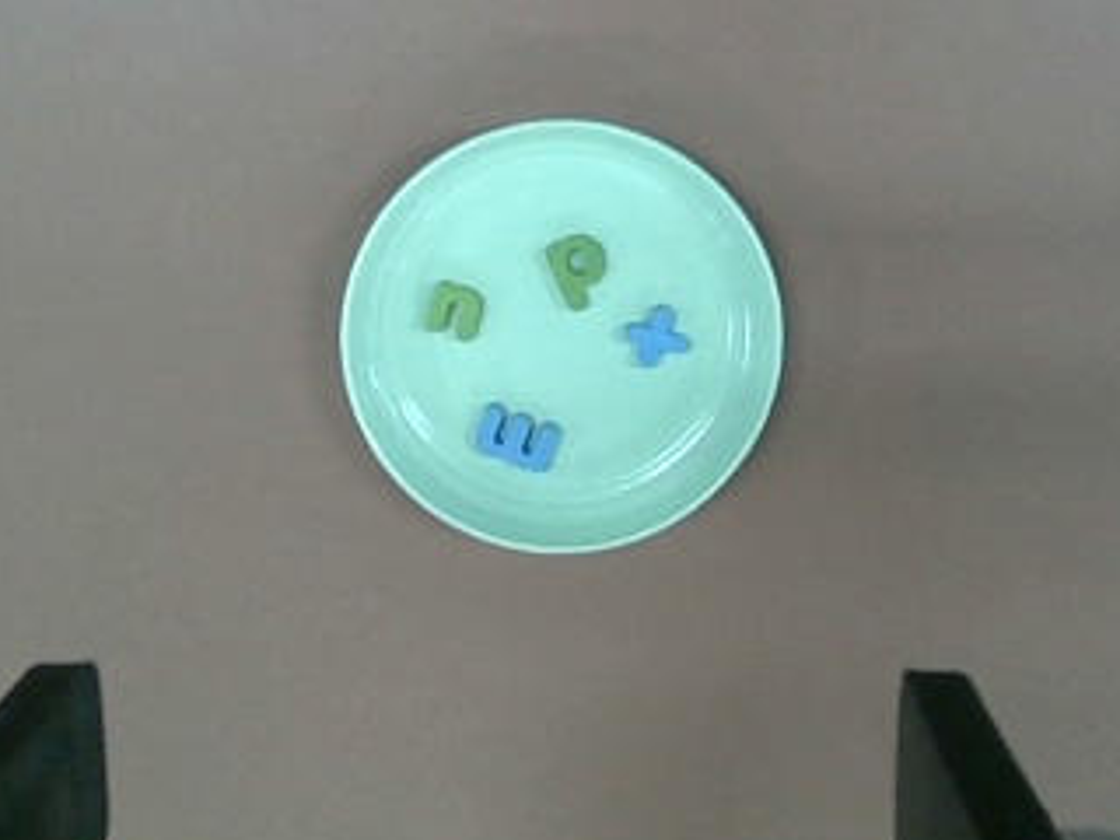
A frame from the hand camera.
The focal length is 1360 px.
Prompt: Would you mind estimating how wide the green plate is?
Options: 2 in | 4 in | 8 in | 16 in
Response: 8 in

